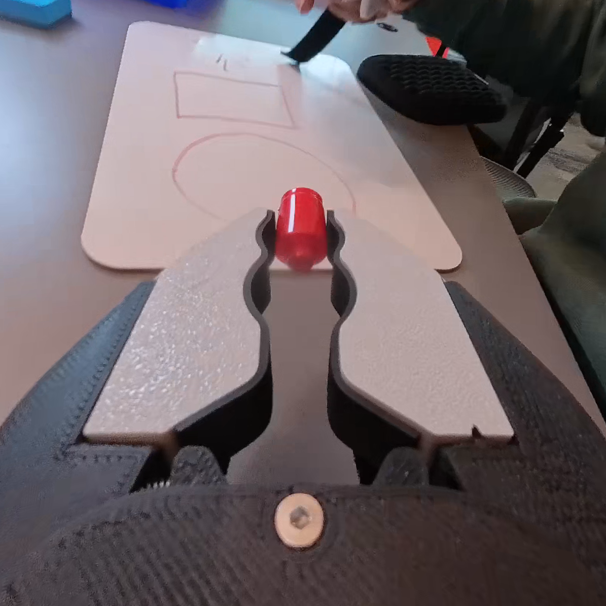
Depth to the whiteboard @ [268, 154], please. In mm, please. 285
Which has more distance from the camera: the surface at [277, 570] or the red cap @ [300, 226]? red cap @ [300, 226]
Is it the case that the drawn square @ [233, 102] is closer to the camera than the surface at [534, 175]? yep
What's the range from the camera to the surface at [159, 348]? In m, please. 0.080
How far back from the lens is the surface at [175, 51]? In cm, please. 34.6
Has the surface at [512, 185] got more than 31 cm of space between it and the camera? yep
